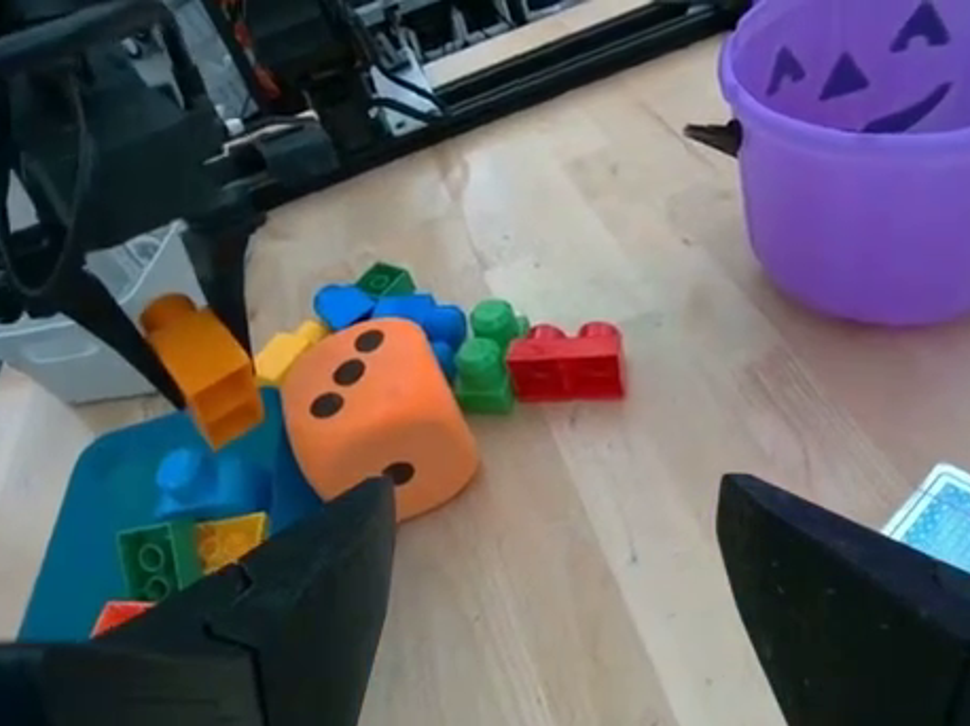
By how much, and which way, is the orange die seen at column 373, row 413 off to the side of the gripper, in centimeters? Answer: Looks like 6.4 centimeters left.
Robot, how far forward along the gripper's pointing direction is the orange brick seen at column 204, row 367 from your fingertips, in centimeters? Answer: Approximately 18.7 centimeters.
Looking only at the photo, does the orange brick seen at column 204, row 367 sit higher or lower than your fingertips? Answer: The orange brick seen at column 204, row 367 is higher in the photo.
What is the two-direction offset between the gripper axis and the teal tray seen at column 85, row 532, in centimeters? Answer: In the gripper's own frame, pointing the fingers straight at the teal tray seen at column 85, row 532 calls for a shift of 22.4 centimeters left and 14.3 centimeters down.
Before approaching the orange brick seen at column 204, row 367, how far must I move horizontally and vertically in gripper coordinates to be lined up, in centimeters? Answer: Move the gripper 13.6 centimeters left and 4.2 centimeters down.
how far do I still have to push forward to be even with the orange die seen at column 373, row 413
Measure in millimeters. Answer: Around 198 millimeters to go.
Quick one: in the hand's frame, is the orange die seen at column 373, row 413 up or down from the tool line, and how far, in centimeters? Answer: In the tool frame, the vertical correction needed to align with the orange die seen at column 373, row 413 is 6.9 centimeters down.
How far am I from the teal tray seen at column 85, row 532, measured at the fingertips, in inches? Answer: Estimated at 13.4 inches.
